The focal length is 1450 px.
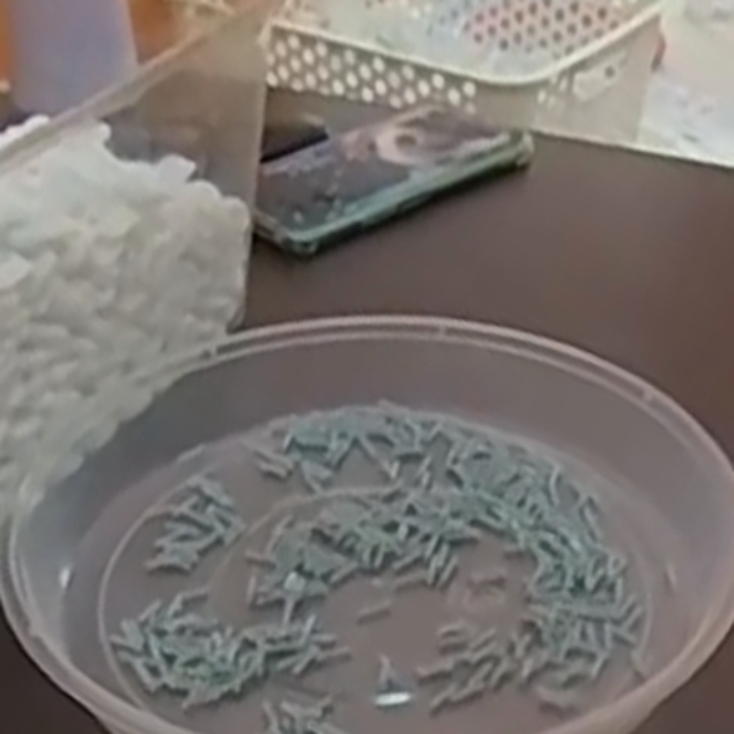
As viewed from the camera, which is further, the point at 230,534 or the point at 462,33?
the point at 462,33

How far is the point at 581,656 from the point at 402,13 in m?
0.79

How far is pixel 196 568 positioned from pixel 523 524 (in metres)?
0.12

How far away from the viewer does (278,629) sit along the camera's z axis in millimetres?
468

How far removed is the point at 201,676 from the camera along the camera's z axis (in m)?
0.45

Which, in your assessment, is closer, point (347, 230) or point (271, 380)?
point (271, 380)

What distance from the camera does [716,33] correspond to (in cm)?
129.5

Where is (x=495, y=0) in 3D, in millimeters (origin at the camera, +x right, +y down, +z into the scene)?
(95, -268, 1093)

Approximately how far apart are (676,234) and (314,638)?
398 mm

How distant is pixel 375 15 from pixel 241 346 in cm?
66.1

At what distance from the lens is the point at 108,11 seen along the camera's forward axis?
824mm

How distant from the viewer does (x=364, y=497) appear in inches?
20.76

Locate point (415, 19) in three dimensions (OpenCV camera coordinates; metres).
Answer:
(0.038, -0.267, 1.146)

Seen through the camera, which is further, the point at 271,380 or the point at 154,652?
the point at 271,380

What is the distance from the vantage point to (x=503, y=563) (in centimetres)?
49.4

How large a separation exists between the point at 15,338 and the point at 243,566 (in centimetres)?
10.8

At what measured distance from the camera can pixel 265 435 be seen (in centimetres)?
56.4

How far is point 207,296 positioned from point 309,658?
7.76 inches

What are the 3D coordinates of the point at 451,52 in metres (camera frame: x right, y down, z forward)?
(0.066, -0.241, 1.142)

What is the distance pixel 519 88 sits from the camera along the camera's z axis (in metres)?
0.89

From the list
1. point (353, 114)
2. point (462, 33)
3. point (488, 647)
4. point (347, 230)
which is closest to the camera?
point (488, 647)

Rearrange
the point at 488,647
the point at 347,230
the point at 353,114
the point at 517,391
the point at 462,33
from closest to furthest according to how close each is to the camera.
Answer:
the point at 488,647, the point at 517,391, the point at 347,230, the point at 353,114, the point at 462,33

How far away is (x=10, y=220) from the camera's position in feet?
1.60
